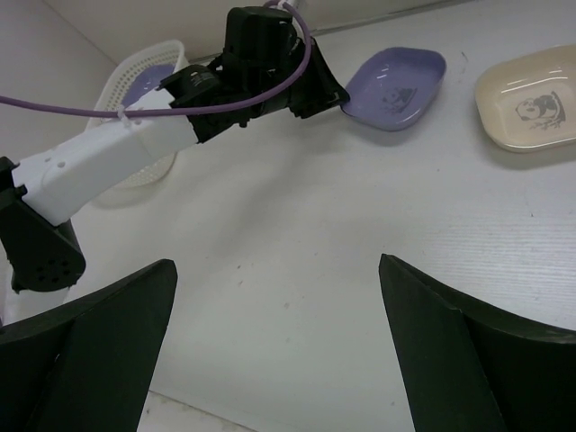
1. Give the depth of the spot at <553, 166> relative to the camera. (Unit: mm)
418
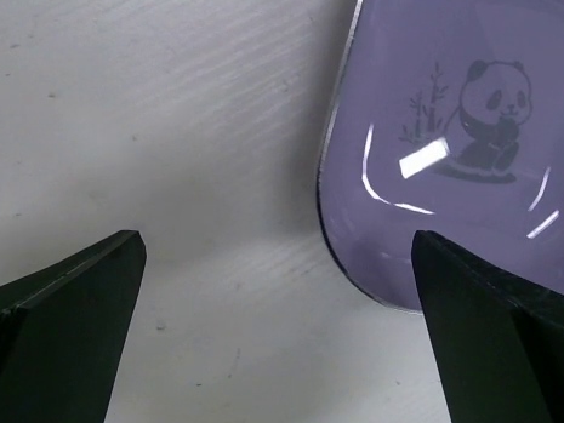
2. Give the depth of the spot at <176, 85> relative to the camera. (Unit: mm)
154
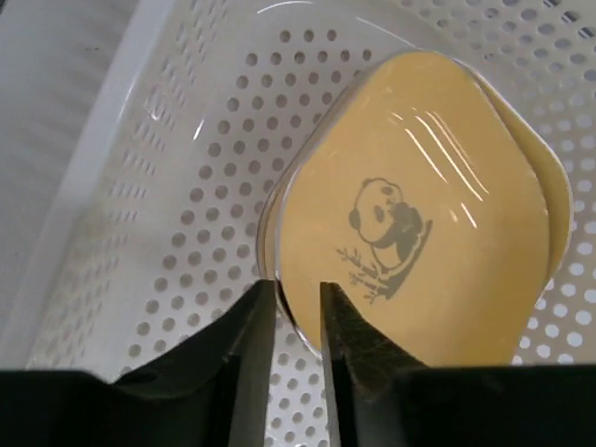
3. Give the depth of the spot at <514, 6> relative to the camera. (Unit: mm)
205
